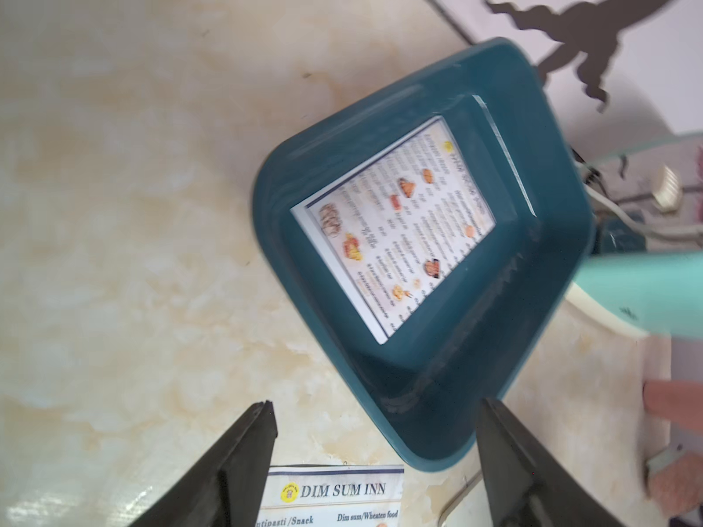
- real distance the spot at pixel x=330, y=99 to the spot at pixel x=97, y=343: 25.3 centimeters
- real distance the spot at pixel x=620, y=160 to the spot at pixel x=179, y=406: 51.6 centimeters
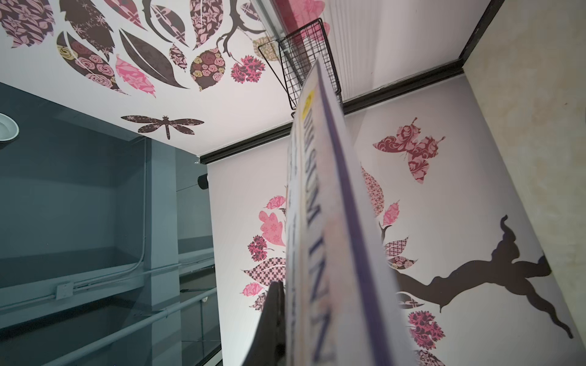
- real distance the spot at pixel x=47, y=329 to the spot at pixel x=212, y=72: 300.2 centimeters
- real distance the spot at pixel x=451, y=206 to the spot at pixel x=146, y=37: 82.1 centimeters
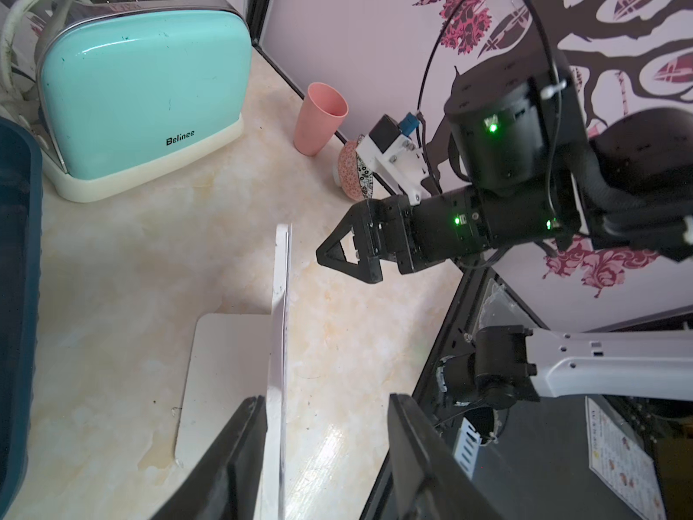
- real distance the spot at pixel x=402, y=303 to the spot at pixel x=552, y=469: 36.6 centimeters
- real distance the spot at pixel x=603, y=426 to the spot at pixel x=343, y=322: 62.8 centimeters
